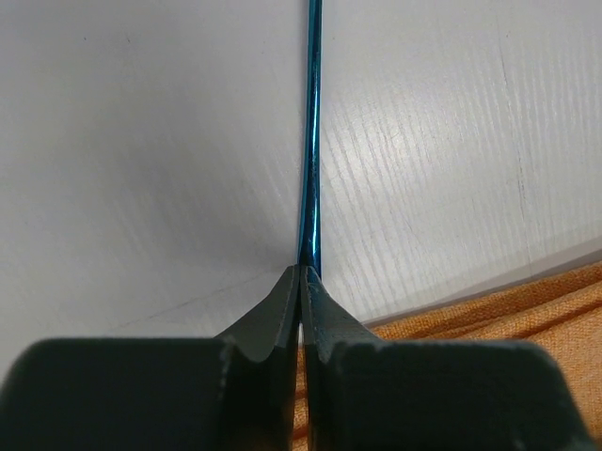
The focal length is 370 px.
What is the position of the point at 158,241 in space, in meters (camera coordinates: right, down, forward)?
(-0.056, 0.004, 0.142)

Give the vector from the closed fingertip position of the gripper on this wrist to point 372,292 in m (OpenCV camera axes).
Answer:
(0.031, 0.009, 0.009)

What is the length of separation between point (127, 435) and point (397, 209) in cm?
13.3

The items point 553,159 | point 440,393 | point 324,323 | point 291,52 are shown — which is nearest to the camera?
point 440,393

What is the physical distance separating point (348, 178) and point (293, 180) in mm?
21

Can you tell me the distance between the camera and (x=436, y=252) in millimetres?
156

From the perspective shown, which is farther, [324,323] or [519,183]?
[519,183]

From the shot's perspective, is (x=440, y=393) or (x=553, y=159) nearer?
(x=440, y=393)

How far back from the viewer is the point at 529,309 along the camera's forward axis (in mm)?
153

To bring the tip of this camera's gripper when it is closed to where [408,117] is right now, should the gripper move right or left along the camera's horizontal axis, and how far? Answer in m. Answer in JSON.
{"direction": "right", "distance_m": 0.041}

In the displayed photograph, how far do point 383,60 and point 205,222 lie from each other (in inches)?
3.48

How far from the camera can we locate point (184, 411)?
2.9 cm

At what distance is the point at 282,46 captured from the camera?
0.414ft

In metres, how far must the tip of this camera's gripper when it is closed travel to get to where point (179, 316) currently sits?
0.053

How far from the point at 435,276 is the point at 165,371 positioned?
0.145 meters

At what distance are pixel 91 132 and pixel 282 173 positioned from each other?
2.70 inches

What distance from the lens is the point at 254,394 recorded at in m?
0.046

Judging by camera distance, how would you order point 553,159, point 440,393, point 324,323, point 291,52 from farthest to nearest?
point 553,159 > point 291,52 > point 324,323 > point 440,393

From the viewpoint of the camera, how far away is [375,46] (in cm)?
12.9

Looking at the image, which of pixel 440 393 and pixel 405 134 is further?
pixel 405 134

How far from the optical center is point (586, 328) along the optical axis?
0.152 meters

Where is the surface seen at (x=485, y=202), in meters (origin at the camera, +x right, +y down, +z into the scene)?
(0.075, -0.012, 0.151)

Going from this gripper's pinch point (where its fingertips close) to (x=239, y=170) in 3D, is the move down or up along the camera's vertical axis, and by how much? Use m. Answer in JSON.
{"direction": "up", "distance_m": 0.040}

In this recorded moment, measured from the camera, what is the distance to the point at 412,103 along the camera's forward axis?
0.137m

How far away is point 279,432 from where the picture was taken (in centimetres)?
7.0

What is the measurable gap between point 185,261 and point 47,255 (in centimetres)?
5.2

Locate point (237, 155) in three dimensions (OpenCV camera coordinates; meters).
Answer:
(-0.024, -0.028, 0.136)
